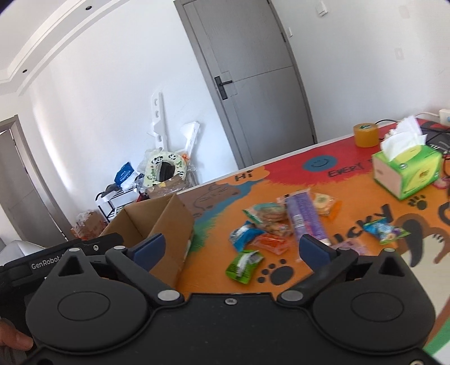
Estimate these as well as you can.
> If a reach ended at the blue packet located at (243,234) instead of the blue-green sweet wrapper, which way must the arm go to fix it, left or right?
Right
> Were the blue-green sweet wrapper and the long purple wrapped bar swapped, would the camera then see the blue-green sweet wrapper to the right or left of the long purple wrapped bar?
Left
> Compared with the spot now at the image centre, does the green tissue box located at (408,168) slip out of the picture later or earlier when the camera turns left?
Earlier
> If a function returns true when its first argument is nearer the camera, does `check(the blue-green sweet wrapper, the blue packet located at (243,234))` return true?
Yes
